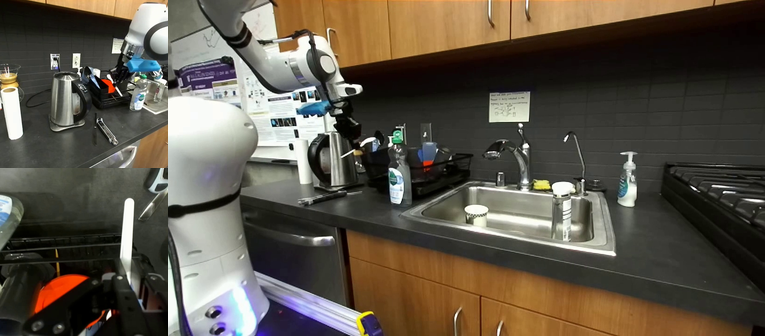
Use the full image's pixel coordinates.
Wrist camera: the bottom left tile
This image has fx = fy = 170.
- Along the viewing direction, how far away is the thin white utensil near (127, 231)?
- 160 mm.
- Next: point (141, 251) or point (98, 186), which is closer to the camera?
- Point (98, 186).
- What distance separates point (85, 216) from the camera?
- 334 mm.
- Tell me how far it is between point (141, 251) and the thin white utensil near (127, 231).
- 242 mm.
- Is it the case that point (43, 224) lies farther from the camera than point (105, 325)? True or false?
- True.
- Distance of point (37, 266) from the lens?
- 336 mm.
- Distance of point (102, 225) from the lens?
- 345 mm.
